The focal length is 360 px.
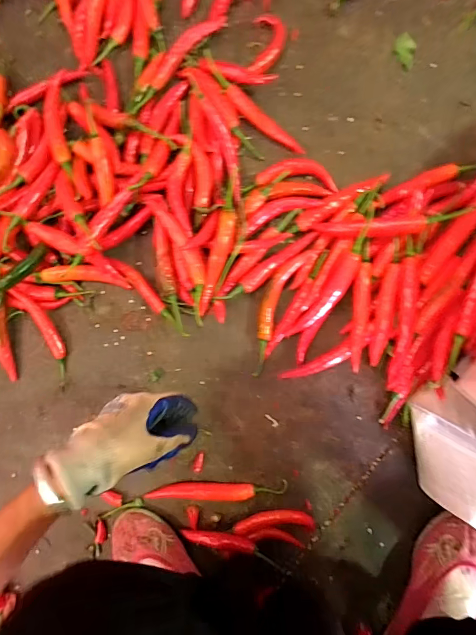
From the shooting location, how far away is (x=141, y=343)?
19.95 inches

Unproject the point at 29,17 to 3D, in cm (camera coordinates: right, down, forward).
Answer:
(-30.3, -43.7, 52.6)

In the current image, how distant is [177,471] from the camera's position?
1.644 ft

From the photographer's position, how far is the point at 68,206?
1.540 feet

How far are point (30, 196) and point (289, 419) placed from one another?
0.46 metres

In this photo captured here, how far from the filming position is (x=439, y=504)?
1.433 ft

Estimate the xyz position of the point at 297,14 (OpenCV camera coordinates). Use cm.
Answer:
(8.3, -42.0, 50.2)

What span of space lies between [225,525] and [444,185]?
1.729 ft

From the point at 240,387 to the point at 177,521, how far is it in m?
0.20

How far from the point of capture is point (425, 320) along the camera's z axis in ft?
1.44

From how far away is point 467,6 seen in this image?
0.48 meters

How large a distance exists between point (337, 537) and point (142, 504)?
26.8cm

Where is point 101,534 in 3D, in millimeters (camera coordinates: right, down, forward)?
(-188, 300, 500)

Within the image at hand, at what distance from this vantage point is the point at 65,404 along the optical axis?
0.51m

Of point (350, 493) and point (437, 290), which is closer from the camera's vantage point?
point (437, 290)

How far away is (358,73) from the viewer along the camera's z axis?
0.50m

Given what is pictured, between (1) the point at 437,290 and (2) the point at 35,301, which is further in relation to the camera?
(2) the point at 35,301

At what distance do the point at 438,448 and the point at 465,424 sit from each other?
0.207 ft

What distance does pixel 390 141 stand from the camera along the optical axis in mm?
492

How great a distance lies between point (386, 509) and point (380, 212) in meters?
0.39

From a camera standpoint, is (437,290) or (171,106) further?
(171,106)
